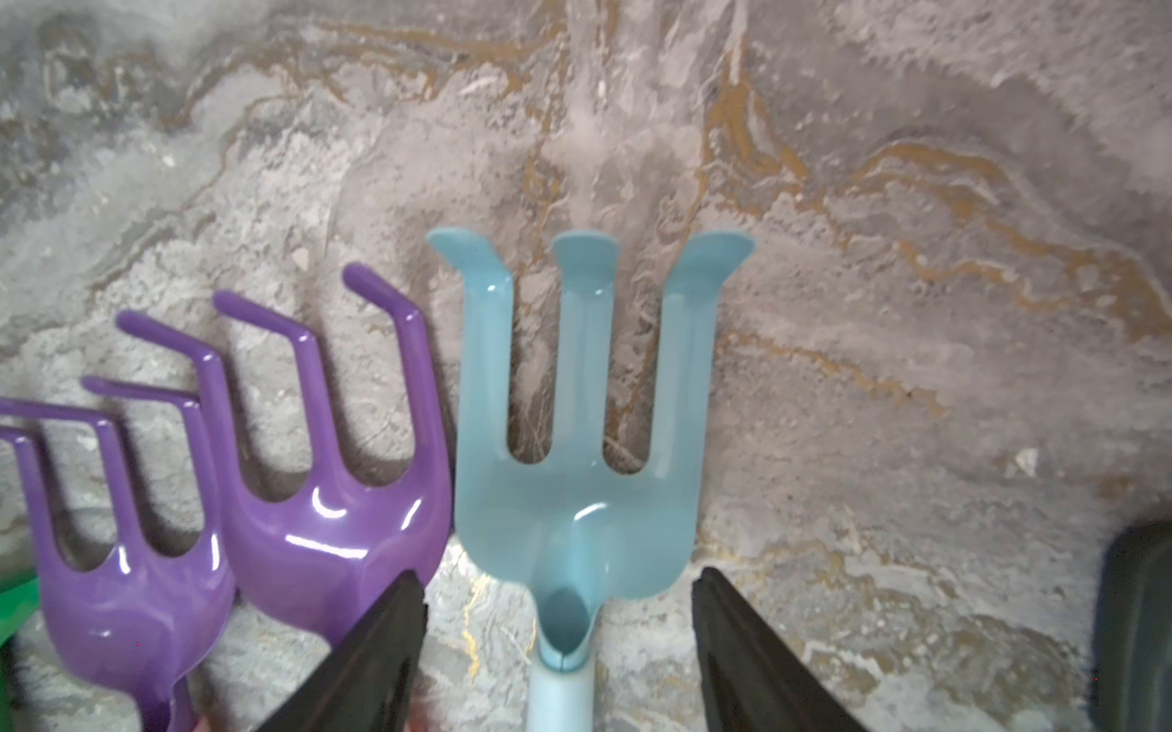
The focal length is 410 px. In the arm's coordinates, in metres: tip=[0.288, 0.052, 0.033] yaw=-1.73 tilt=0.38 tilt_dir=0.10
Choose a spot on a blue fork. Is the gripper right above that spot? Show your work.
Blue fork: pixel (572, 456)
Where the gripper would land: (571, 552)
Error right in the image ~ -0.001 m
Error up in the image ~ 0.025 m
Image right, in the arm's axes = (cos(yaw), sin(yaw)) = (cos(-1.73), sin(-1.73)) = (-0.159, -0.987)
Image up, in the arm's axes = (-sin(yaw), cos(yaw)) = (0.987, -0.159)
Move = error right * image right + error up * image up = -0.001 * (-0.159, -0.987) + 0.025 * (0.987, -0.159) = (0.025, -0.003) m
New position = tip + move = (0.288, 0.052) + (0.025, -0.003) = (0.313, 0.049) m
Length of the move = sqrt(0.025**2 + (-0.003)**2) = 0.025 m
Lined up (within 0.02 m)? 0.025 >= 0.02, so no
